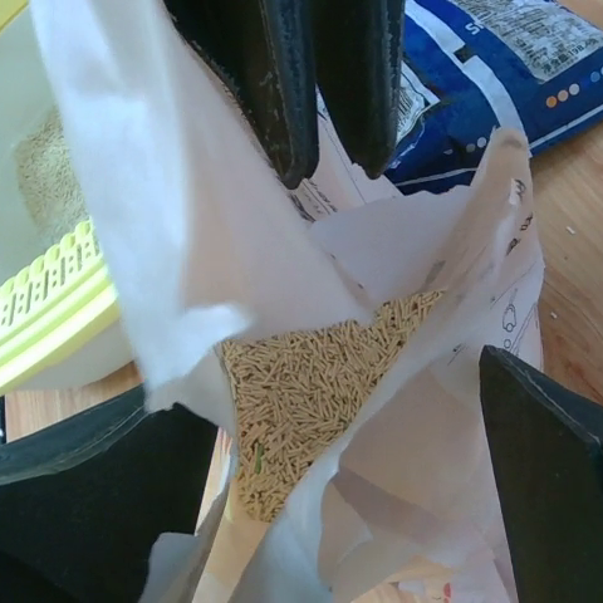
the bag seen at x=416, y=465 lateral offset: 2.4 cm to the right
